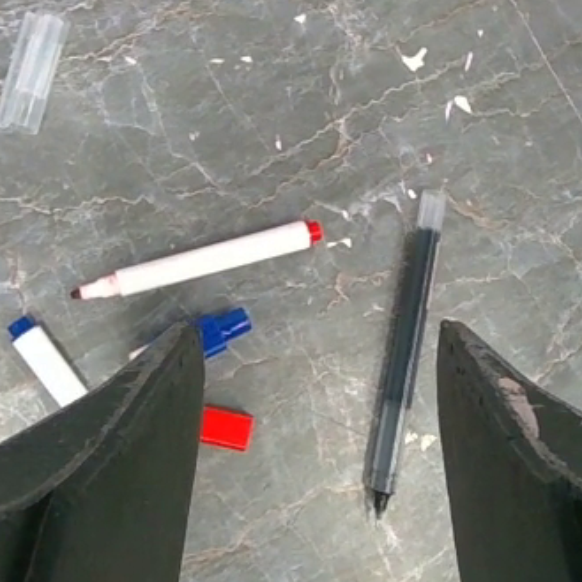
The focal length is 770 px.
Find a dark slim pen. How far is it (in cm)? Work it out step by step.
Position in the image: (397, 384)
Endpoints: (376, 513), (431, 192)
Size in the image = sqrt((431 - 376)^2 + (513 - 192)^2) = 326 px
True size: about 11.7 cm
Distance from the camera = focal length * true size / size in the image = 770 * 11.7 / 326 = 27.6 cm
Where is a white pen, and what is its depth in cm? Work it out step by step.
Position in the image: (241, 252)
Endpoints: (71, 296), (321, 230)
Size in the image = sqrt((321 - 71)^2 + (296 - 230)^2) = 259 px
True size: about 8.6 cm
Distance from the camera = focal length * true size / size in the image = 770 * 8.6 / 259 = 25.6 cm
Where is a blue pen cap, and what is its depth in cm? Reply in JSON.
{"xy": [220, 328], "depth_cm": 25.4}
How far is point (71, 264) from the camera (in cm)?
25.3
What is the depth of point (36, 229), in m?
0.25
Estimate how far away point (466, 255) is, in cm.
29.1
